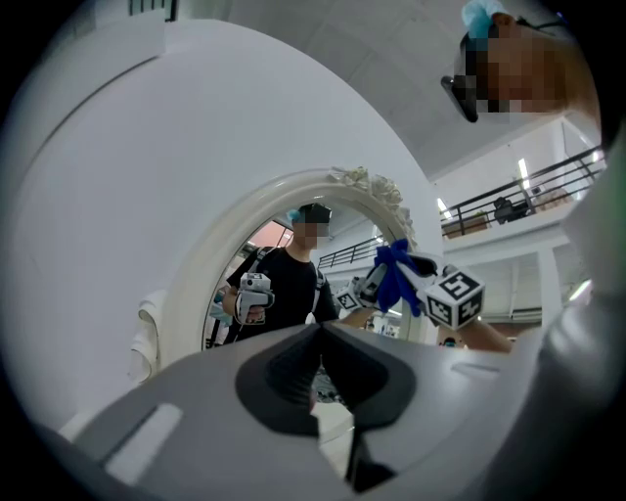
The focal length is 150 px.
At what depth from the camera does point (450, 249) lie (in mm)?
2064

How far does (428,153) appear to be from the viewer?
2.91 m

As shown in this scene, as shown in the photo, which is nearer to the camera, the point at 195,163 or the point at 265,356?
the point at 265,356

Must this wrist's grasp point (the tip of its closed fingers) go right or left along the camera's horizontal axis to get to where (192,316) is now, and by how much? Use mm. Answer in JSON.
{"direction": "left", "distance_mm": 165}

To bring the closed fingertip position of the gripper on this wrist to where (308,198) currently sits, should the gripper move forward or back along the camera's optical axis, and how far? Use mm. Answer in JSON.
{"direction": "forward", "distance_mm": 152}

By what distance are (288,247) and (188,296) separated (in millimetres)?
592

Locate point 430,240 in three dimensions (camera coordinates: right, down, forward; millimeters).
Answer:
(464, -41, 518)

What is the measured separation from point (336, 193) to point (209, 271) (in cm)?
26.5

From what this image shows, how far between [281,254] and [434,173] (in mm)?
4735

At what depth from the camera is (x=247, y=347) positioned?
6.8 cm

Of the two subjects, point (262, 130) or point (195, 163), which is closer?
point (195, 163)

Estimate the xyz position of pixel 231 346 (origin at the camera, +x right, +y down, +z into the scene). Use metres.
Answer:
(-0.048, 0.054, 0.067)

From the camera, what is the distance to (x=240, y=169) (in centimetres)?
20.4

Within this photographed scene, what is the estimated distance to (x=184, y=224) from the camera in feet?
0.52

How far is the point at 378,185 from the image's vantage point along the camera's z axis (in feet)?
1.05

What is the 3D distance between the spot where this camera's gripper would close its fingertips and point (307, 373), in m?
0.04

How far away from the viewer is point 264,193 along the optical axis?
0.691ft

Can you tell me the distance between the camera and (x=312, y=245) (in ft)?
2.36

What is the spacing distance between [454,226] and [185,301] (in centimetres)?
365.5

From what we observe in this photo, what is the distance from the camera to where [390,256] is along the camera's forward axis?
354mm

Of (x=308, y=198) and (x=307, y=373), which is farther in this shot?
(x=308, y=198)

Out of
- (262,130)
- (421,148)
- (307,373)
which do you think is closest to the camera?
(307,373)

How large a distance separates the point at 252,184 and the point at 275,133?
14.1 centimetres

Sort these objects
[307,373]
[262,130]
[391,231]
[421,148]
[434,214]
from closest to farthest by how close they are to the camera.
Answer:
[307,373] → [262,130] → [391,231] → [434,214] → [421,148]

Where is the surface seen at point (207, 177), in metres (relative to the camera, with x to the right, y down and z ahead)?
(-0.164, -0.110, 0.179)

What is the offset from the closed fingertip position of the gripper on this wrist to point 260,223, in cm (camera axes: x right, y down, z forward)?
(-9.5, -9.5, 10.7)

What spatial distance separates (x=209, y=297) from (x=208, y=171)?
0.19 metres
